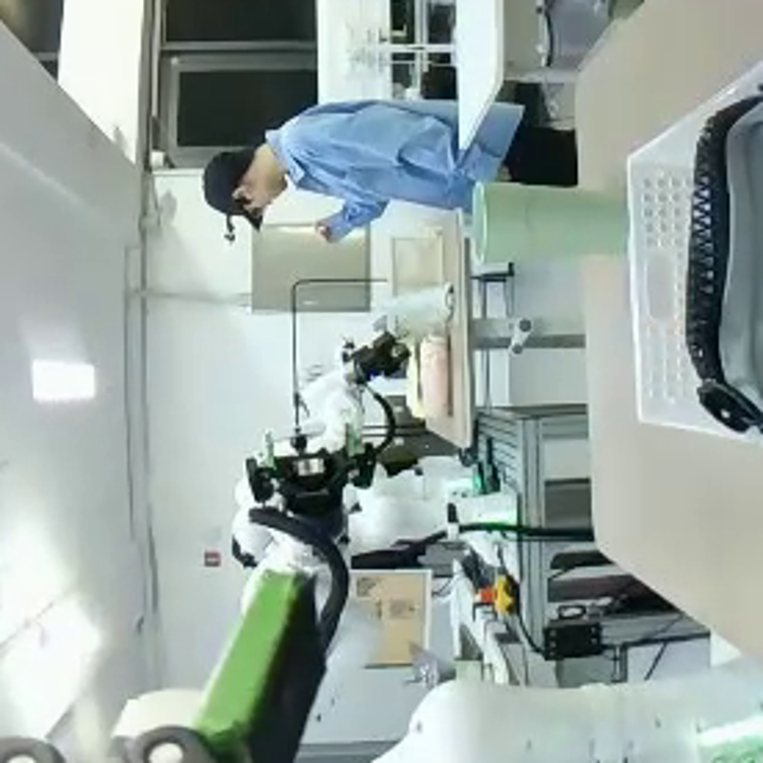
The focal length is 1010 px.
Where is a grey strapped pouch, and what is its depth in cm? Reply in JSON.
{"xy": [756, 272], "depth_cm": 54.3}
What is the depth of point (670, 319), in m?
0.753
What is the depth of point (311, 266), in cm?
533.5
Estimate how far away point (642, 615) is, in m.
2.223
